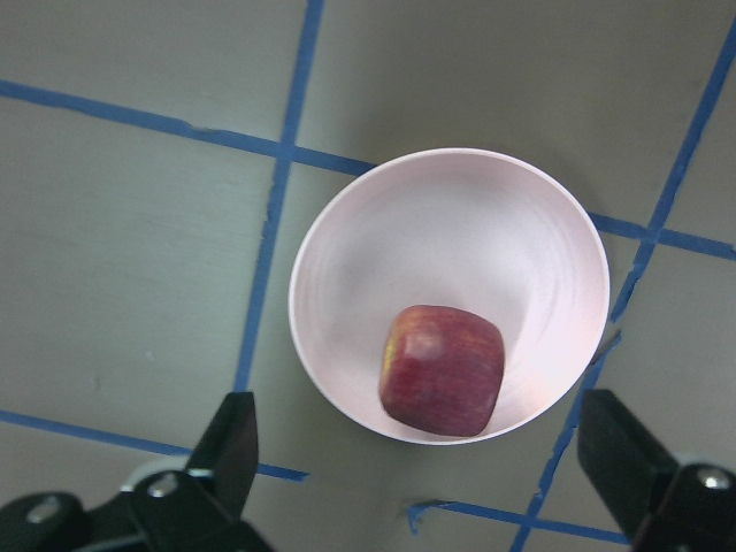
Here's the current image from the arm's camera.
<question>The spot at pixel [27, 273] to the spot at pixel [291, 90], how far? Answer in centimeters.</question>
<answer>21.8cm</answer>
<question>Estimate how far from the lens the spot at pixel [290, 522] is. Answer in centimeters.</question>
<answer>42.3cm</answer>
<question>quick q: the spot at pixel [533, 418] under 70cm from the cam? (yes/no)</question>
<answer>yes</answer>
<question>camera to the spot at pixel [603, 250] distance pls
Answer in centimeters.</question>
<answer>31.5cm</answer>
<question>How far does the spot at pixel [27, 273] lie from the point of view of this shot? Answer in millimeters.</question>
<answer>360mm</answer>
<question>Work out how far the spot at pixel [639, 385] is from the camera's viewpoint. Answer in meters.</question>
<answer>0.376m</answer>
